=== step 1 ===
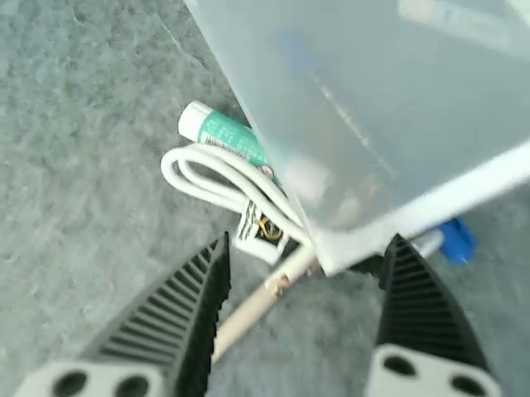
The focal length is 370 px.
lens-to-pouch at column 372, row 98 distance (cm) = 18.9
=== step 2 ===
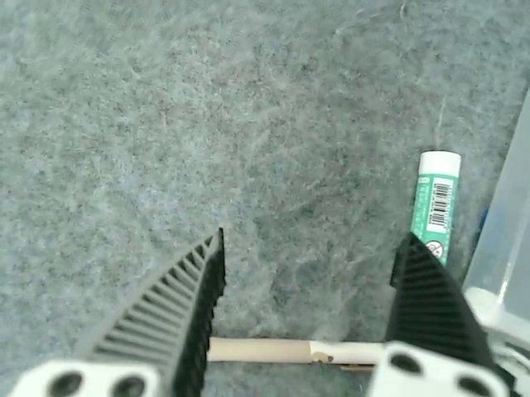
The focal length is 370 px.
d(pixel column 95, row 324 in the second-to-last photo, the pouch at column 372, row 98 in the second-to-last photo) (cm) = 20.1
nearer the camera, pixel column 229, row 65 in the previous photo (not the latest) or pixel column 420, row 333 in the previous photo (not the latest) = pixel column 420, row 333 in the previous photo (not the latest)
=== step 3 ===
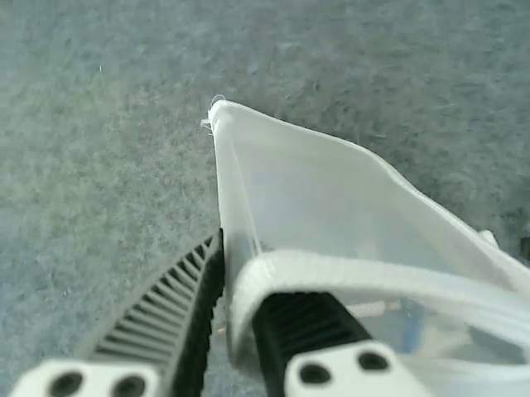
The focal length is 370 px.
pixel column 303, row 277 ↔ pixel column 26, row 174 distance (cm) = 30.2
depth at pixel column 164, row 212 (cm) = 31.0
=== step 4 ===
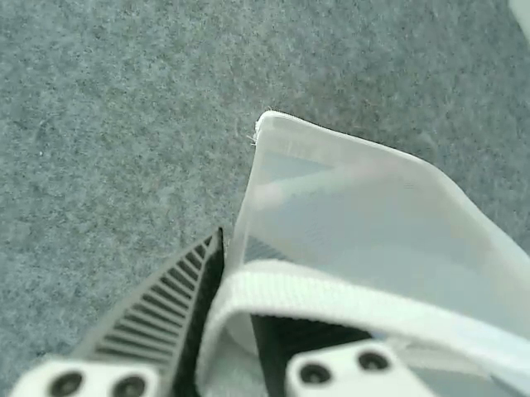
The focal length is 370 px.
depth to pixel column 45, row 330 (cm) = 24.5
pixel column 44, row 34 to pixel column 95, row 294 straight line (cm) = 16.6
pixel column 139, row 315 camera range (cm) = 9.2
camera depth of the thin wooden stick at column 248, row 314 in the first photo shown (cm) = 19.6
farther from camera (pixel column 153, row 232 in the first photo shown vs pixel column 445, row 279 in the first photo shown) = pixel column 153, row 232 in the first photo shown
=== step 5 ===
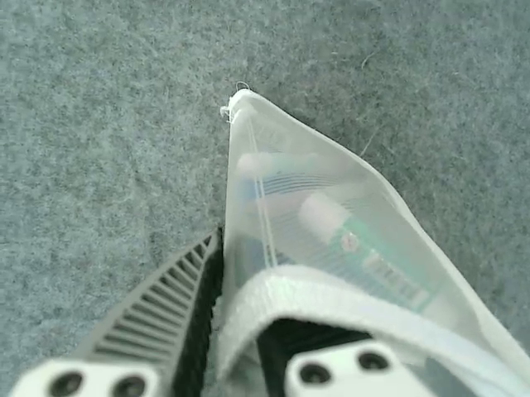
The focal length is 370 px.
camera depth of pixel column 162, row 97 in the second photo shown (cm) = 19.4
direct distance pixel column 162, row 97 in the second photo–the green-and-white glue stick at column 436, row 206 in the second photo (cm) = 15.3
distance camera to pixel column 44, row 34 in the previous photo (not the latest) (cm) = 22.4
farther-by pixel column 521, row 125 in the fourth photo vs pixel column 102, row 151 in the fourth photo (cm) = 10.2
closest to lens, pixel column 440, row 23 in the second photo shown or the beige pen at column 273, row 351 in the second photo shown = beige pen at column 273, row 351 in the second photo shown
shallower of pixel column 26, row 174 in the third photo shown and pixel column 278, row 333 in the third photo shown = pixel column 278, row 333 in the third photo shown
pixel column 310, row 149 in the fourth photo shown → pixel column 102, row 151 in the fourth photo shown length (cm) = 14.1
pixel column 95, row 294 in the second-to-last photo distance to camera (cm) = 25.1
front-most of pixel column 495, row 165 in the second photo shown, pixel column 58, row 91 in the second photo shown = pixel column 58, row 91 in the second photo shown
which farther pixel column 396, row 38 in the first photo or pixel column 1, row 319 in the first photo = pixel column 1, row 319 in the first photo
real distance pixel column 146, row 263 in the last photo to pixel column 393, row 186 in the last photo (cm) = 20.1
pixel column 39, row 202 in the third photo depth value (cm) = 31.0
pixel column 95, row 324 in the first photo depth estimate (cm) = 22.2
